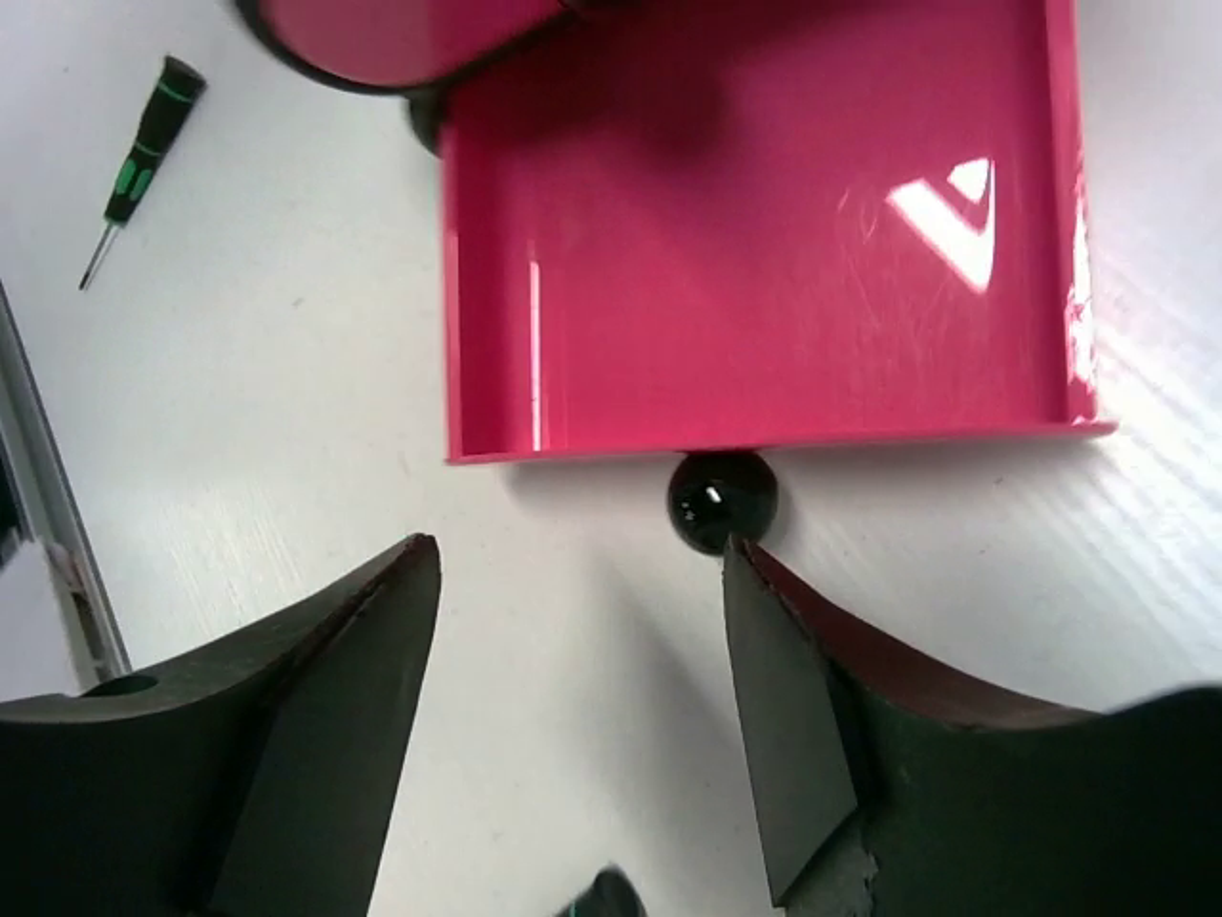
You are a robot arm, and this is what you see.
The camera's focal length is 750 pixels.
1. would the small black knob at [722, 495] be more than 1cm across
yes
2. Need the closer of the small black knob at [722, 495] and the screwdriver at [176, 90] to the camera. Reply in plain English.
Comparing the small black knob at [722, 495] and the screwdriver at [176, 90], the smaller distance from the camera belongs to the small black knob.
